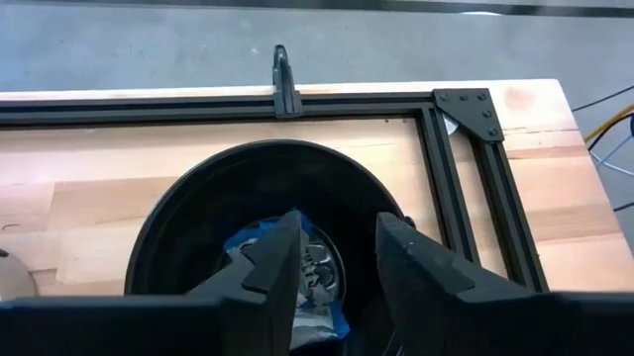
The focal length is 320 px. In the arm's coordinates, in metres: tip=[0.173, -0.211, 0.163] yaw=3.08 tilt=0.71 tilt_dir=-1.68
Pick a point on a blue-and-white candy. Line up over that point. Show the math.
Blue-and-white candy: at (316, 267)
Spot straight below the gripper: (319, 267)
Gap right in the picture ~ -0.003 m
Gap up in the picture ~ 0.000 m
Picture right, in the arm's axes = (cos(yaw), sin(yaw)) = (cos(3.08), sin(3.08)) = (-0.998, 0.062)
Picture up, in the arm's axes = (-sin(yaw), cos(yaw)) = (-0.062, -0.998)
Move = gap right * picture right + gap up * picture up = -0.003 * (-0.998, 0.062) + 0.000 * (-0.062, -0.998) = (0.003, 0.000) m
Target = tip + move = (0.173, -0.211) + (0.003, 0.000) = (0.176, -0.211) m
Distance to move = sqrt(0.003**2 + 0.000**2) = 0.003 m
Lined up before moving (within 0.02 m)? 0.003 < 0.02, so yes
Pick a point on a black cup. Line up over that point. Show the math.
Black cup: at (199, 198)
Spot straight below the gripper: (319, 267)
Gap right in the picture ~ -0.076 m
Gap up in the picture ~ 0.032 m
Picture right, in the arm's axes = (cos(yaw), sin(yaw)) = (cos(3.08), sin(3.08)) = (-0.998, 0.062)
Picture up, in the arm's axes = (-sin(yaw), cos(yaw)) = (-0.062, -0.998)
Move = gap right * picture right + gap up * picture up = -0.076 * (-0.998, 0.062) + 0.032 * (-0.062, -0.998) = (0.074, -0.037) m
Target = tip + move = (0.173, -0.211) + (0.074, -0.037) = (0.247, -0.248) m
Distance to move = sqrt(0.074**2 + (-0.037)**2) = 0.083 m
Lined up before moving (within 0.02 m)? 0.083 >= 0.02, so no
